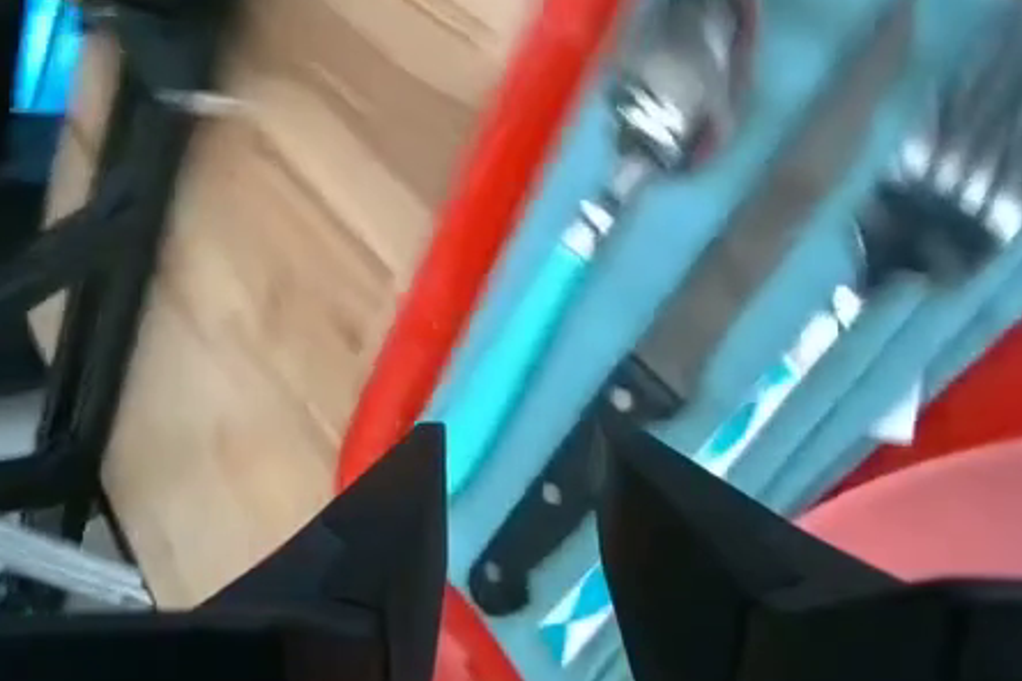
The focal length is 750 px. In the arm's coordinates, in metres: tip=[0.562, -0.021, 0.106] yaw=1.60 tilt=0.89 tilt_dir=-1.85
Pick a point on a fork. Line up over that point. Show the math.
Fork: pixel (1013, 132)
Spot straight below the gripper: (805, 376)
Offset right in the picture ≈ 0.034 m
Offset up in the picture ≈ 0.051 m
Picture right, in the arm's axes = (cos(yaw), sin(yaw)) = (cos(1.60), sin(1.60)) = (-0.029, 1.000)
Picture up, in the arm's axes = (-sin(yaw), cos(yaw)) = (-1.000, -0.029)
Move = offset right × picture right + offset up × picture up = 0.034 × (-0.029, 1.000) + 0.051 × (-1.000, -0.029) = (-0.052, 0.033) m
Goal = tip + move = (0.562, -0.021) + (-0.052, 0.033) = (0.510, 0.012) m
Length of the move = √((-0.052)² + 0.033²) = 0.062 m
Lined up already (within 0.02 m)? 0.062 ≥ 0.02, so no
